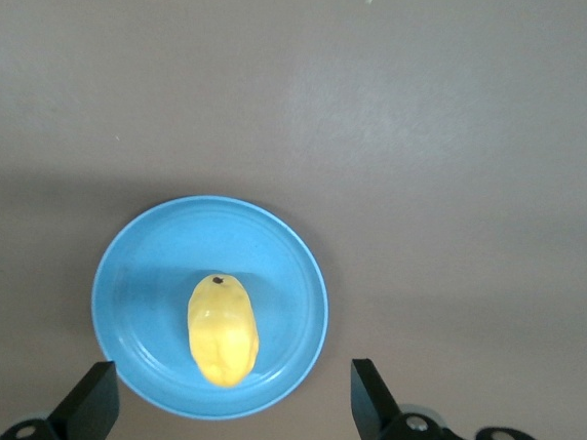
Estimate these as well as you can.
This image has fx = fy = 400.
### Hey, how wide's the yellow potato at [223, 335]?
Somewhere near 4.9 centimetres.

